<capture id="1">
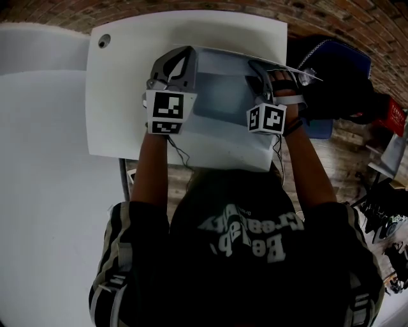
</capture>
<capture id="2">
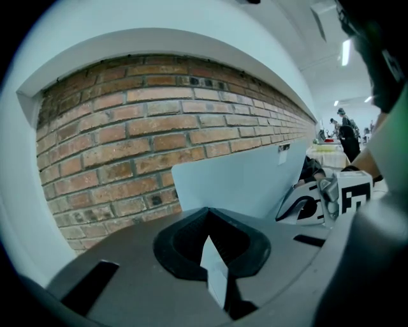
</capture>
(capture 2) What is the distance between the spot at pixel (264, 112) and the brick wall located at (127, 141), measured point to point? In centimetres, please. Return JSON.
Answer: {"estimate_cm": 71.4}
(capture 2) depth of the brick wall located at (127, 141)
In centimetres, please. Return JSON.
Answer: {"estimate_cm": 23.7}
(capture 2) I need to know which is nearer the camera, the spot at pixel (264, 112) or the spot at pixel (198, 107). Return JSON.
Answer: {"estimate": "spot at pixel (198, 107)"}
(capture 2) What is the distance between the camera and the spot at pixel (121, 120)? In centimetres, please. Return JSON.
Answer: {"estimate_cm": 22.3}
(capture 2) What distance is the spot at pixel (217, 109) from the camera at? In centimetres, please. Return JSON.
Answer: {"estimate_cm": 36.7}
